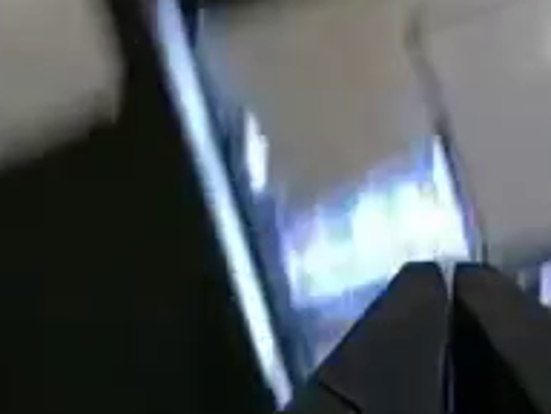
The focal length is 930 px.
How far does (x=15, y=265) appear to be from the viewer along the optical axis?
289.1cm

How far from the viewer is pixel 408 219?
302.9 centimetres

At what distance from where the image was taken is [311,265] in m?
3.179

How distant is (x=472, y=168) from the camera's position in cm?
292.7

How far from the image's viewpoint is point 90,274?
2782mm

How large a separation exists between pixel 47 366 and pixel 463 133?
4.753 ft

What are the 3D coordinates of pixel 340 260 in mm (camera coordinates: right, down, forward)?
(224, 176, 3135)

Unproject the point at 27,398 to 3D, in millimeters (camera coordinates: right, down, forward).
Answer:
(-722, 559, 2860)

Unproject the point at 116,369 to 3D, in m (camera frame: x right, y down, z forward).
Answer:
(-0.445, 0.459, 2.739)

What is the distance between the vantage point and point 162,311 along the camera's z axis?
2.683m

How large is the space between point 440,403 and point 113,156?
274.3 cm

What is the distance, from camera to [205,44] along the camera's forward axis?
322.3cm

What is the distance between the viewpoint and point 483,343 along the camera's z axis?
0.084 metres

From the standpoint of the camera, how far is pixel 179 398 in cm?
265.6
